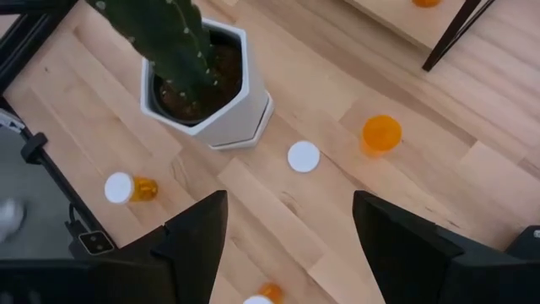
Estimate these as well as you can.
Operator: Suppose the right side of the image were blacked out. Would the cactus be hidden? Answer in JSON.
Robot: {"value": "no"}
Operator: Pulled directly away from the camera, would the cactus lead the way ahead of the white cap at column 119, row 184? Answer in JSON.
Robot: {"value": "no"}
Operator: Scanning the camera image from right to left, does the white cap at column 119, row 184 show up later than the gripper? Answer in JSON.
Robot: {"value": "yes"}
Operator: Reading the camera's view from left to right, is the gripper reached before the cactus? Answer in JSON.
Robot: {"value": "no"}
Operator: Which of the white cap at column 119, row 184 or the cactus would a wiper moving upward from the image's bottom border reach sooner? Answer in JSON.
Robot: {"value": "the white cap"}
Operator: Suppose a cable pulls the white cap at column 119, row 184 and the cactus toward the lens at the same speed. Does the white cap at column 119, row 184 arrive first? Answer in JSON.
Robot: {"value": "no"}
